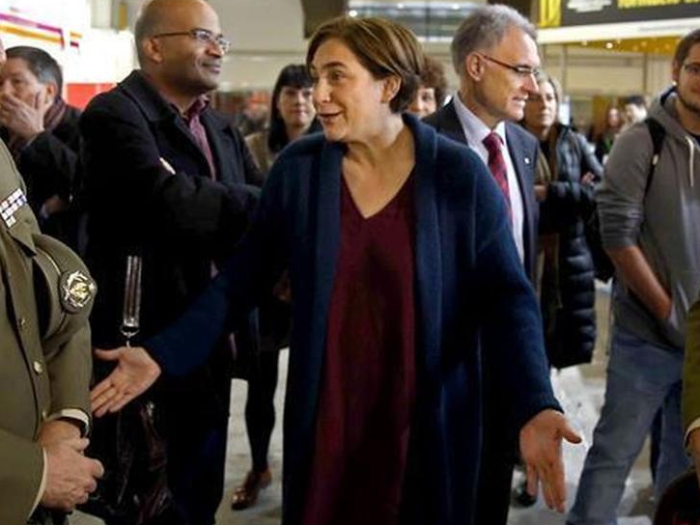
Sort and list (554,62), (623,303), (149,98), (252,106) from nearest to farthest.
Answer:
(149,98) < (623,303) < (252,106) < (554,62)

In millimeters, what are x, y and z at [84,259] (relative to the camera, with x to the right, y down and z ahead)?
(-773, -10, 2865)

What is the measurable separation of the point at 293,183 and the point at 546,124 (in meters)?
2.10

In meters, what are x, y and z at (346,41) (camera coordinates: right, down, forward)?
(-0.01, -0.47, 2.08)

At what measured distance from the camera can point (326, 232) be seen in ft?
6.63

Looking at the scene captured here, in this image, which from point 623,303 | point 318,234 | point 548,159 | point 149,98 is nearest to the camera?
point 318,234

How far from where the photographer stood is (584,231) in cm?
402

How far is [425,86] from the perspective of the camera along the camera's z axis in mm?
4184

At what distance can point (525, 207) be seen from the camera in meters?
2.95

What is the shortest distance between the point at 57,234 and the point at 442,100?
1.93 meters

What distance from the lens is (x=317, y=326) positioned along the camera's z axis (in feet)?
6.57

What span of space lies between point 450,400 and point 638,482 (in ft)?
8.48

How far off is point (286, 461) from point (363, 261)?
46 centimetres

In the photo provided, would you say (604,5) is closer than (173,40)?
No

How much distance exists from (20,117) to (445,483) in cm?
247

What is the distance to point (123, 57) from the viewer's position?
12414 millimetres

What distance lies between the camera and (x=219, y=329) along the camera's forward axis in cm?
213

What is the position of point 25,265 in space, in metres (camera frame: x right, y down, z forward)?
(-0.55, 0.01, 1.68)

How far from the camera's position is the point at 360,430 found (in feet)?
6.71

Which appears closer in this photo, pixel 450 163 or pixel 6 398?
pixel 6 398

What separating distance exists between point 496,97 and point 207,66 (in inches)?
33.8

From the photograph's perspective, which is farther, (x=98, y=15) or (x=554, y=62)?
(x=554, y=62)

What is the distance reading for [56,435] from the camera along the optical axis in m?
1.69
